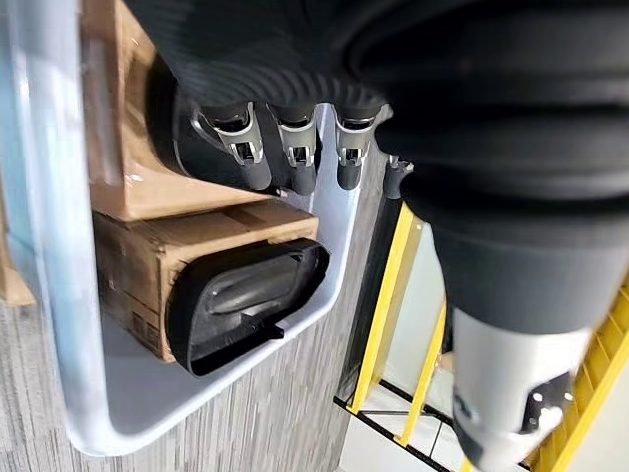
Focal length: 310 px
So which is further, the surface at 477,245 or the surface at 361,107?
The surface at 361,107.

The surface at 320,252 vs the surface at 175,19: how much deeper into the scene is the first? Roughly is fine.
About 49 cm.

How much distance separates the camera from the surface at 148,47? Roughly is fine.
About 31 cm.

